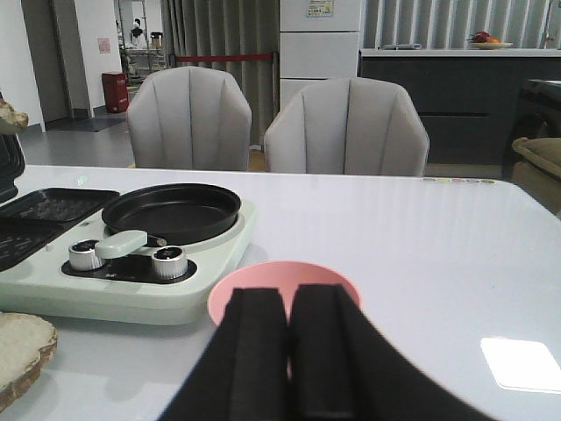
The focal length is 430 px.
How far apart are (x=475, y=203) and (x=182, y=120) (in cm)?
132.4

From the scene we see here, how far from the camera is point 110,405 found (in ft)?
1.121

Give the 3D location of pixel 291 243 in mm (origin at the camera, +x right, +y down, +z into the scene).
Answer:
(19, 61, 607)

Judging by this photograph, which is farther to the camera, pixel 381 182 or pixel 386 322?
pixel 381 182

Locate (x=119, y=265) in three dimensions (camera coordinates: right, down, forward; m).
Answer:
(-0.155, 0.063, 0.423)

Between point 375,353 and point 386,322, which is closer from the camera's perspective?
point 375,353

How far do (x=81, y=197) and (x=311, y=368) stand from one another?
613mm

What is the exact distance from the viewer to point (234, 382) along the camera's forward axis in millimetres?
76

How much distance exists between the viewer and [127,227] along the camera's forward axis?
1.680ft

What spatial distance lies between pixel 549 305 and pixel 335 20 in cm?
290.4

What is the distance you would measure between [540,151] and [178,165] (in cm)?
135.1

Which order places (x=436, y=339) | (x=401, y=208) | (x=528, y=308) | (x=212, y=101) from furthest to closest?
1. (x=212, y=101)
2. (x=401, y=208)
3. (x=528, y=308)
4. (x=436, y=339)

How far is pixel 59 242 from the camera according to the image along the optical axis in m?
0.478

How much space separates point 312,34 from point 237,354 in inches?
128.44

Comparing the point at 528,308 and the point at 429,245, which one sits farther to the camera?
the point at 429,245

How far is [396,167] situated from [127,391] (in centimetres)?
104.1

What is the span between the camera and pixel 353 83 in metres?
1.349

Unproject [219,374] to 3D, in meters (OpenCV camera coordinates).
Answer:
(-0.010, 0.031, 0.076)

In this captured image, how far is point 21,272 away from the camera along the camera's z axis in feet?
1.374

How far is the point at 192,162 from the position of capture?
6.067 feet

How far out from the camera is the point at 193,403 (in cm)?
6.9

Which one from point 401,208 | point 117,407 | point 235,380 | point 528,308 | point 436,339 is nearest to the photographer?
point 235,380

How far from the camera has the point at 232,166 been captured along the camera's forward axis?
179.0 cm
